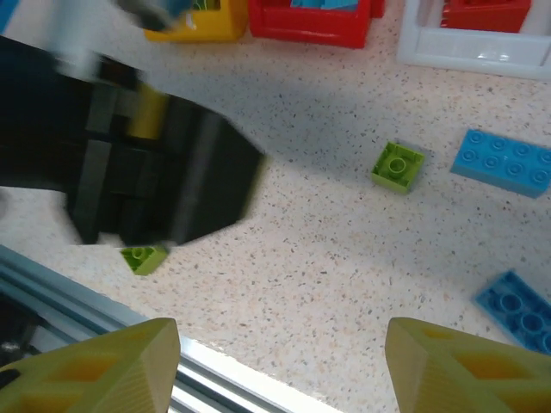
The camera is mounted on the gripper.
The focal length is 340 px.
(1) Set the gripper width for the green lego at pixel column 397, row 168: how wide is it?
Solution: roughly 1.2 inches
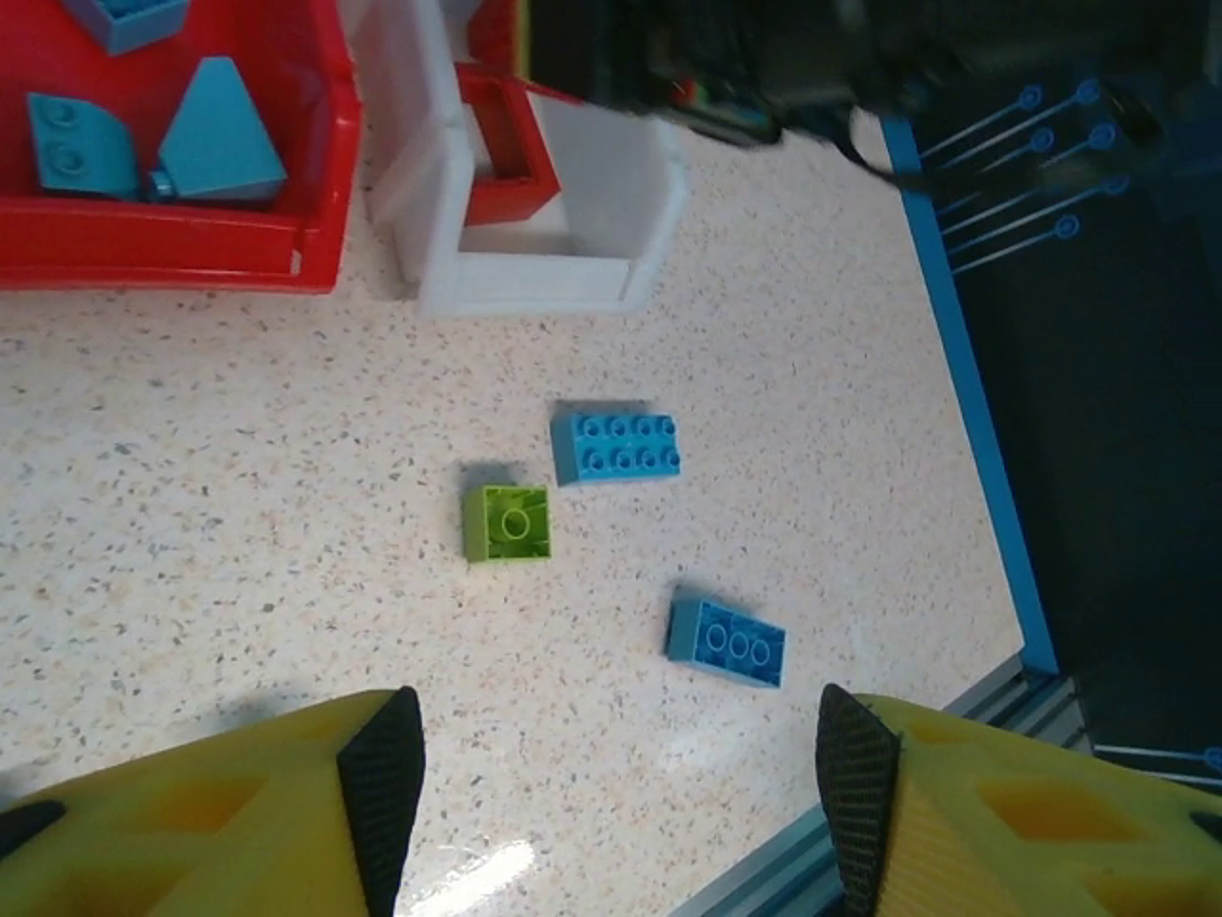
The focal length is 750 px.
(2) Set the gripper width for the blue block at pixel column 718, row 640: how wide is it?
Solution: roughly 1.2 inches
